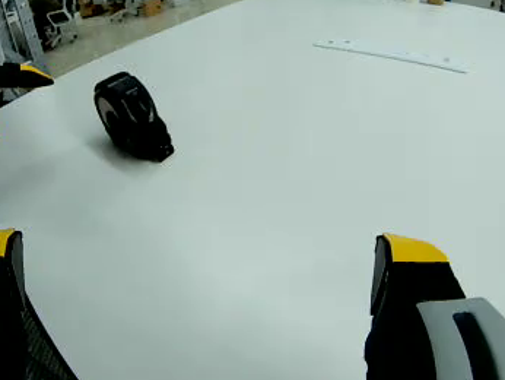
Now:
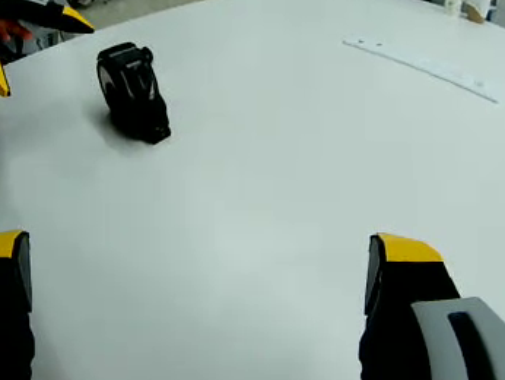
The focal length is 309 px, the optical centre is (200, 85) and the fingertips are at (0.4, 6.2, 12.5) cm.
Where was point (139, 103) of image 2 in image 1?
[141, 126]
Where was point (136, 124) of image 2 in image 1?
[141, 146]
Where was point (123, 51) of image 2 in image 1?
[119, 81]
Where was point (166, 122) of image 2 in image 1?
[169, 140]
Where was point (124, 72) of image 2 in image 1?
[125, 99]
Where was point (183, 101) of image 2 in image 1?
[178, 121]
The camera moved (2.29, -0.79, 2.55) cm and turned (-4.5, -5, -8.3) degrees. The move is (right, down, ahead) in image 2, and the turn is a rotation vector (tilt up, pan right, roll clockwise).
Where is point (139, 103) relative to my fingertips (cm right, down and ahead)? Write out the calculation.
Match in image 1: (141, 126)
Lens distortion: small
Corrected for the turn = (141, 126) rotated by (4.5, 5, 8.3) degrees = (165, 94)
Parallax in x = 165 − 139 = 26 px
Pixels from centre = 165 − 200 = -35 px
Depth = (focal length × move right − pixels from centre × move ahead) ÷ parallax = (309 × 2.29 − (-35) × 2.55) ÷ 26 = (707.61 − (-89.25)) ÷ 26 = 796.86 ÷ 26 = 30.6 cm
Right of the camera = (x − centre x) × depth ÷ focal length = (139 − 200) × 30.6 ÷ 309 = -6.0 cm
Down from the camera = (y − centre y) × depth ÷ focal length = (103 − 85) × 30.6 ÷ 309 = 1.8 cm
From the fingertips = (right, down, depth) − fingertips = (-6.0, 1.8, 30.6) − (0.4, 6.2, 12.5) = (-6.4, -4.4, 18.1) cm
Would closing now pinch that exact spot? no
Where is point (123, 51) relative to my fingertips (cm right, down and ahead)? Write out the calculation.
Match in image 1: (119, 81)
Lens distortion: small
Corrected for the turn = (119, 81) rotated by (4.5, 5, 8.3) degrees = (150, 47)
Parallax in x = 150 − 123 = 27 px
Pixels from centre = 150 − 200 = -50 px
Depth = (focal length × move right − pixels from centre × move ahead) ÷ parallax = (309 × 2.29 − (-50) × 2.55) ÷ 27 = (707.61 − (-127.5)) ÷ 27 = 835.11 ÷ 27 = 30.9 cm
Right of the camera ≈ -7.9 cm
Down from the camera ≈ -3.4 cm
From the fingertips = (right, down, depth) − fingertips = (-7.9, -3.4, 30.9) − (0.4, 6.2, 12.5) = (-8.3, -9.6, 18.4) cm
Would closing now pinch that exact spot? no
